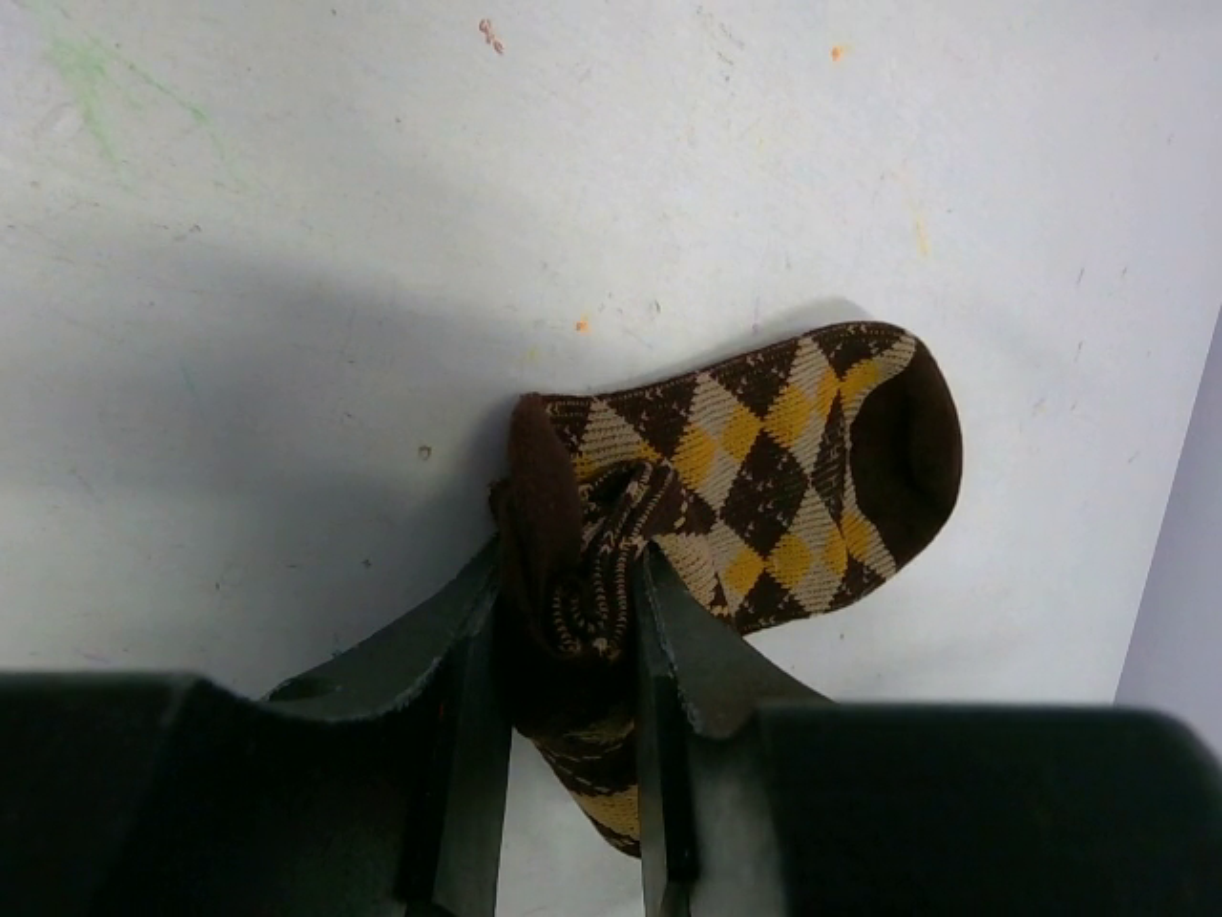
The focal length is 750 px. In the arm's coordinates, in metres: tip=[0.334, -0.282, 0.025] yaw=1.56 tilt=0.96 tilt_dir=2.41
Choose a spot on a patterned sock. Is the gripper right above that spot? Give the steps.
Patterned sock: pixel (787, 472)
Spot straight below the gripper: (530, 533)
Offset right in the image ≈ 0.069 m
Offset up in the image ≈ 0.006 m
Image right, in the arm's axes = (cos(yaw), sin(yaw)) = (cos(1.56), sin(1.56)) = (0.011, 1.000)
Image up, in the arm's axes = (-sin(yaw), cos(yaw)) = (-1.000, 0.011)
Move = offset right × image right + offset up × image up = 0.069 × (0.011, 1.000) + 0.006 × (-1.000, 0.011) = (-0.005, 0.069) m
Target = tip + move = (0.334, -0.282) + (-0.005, 0.069) = (0.329, -0.213) m
Distance to move = √((-0.005)² + 0.069²) = 0.069 m
Lined up (within 0.02 m)? 0.069 ≥ 0.02, so no
